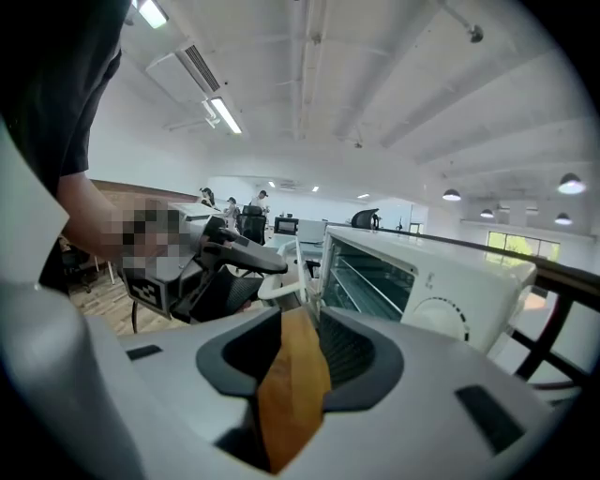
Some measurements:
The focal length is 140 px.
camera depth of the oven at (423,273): 8.8 centimetres
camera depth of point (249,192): 426.6 centimetres
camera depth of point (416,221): 437.6 centimetres
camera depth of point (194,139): 287.1 centimetres
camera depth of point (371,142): 335.4 centimetres
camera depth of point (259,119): 278.6 centimetres
